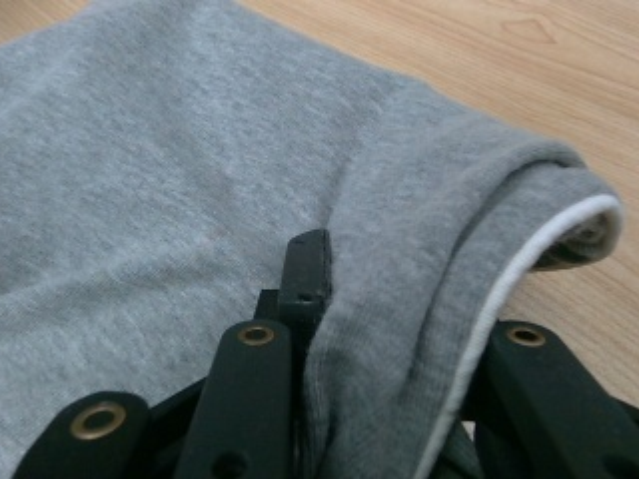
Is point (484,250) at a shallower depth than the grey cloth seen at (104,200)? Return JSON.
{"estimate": true}
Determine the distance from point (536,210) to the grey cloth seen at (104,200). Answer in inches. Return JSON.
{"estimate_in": 4.5}
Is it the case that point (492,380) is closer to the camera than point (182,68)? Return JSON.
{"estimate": true}
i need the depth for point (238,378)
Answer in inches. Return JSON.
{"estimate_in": 2.4}
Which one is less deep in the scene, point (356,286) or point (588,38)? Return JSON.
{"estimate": "point (356,286)"}
